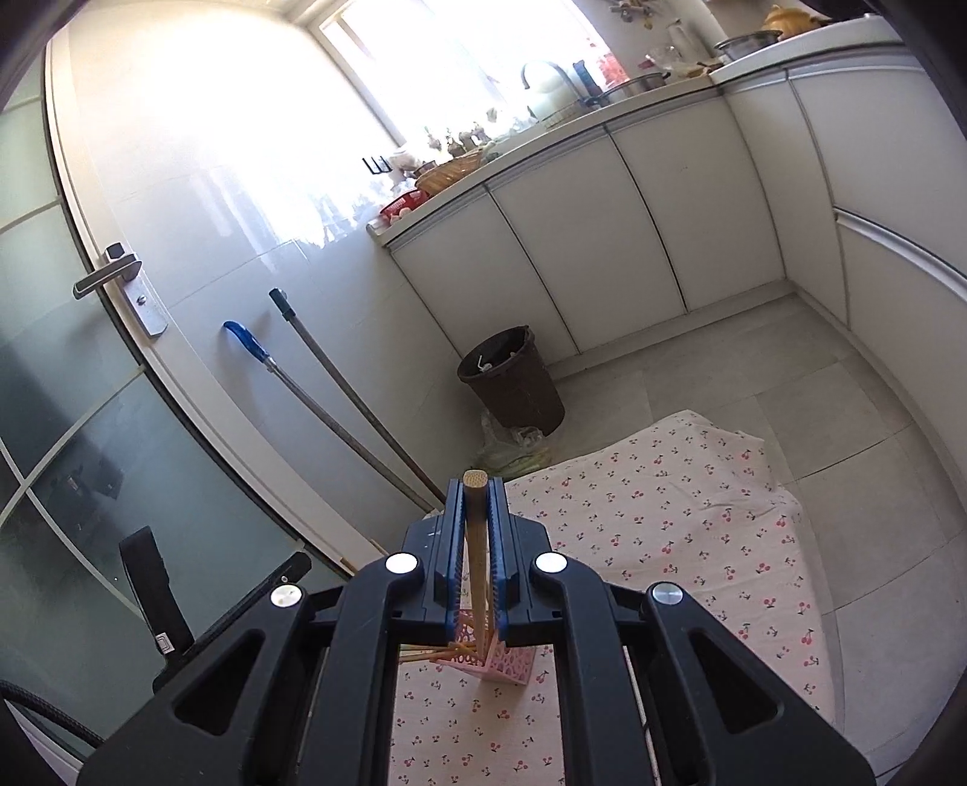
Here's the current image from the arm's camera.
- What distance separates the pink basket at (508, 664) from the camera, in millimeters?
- 328 mm.
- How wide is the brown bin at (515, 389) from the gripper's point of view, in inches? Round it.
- 8 in.
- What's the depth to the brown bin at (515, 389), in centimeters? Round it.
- 105 cm.
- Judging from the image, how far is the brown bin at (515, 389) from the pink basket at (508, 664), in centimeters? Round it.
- 80 cm.
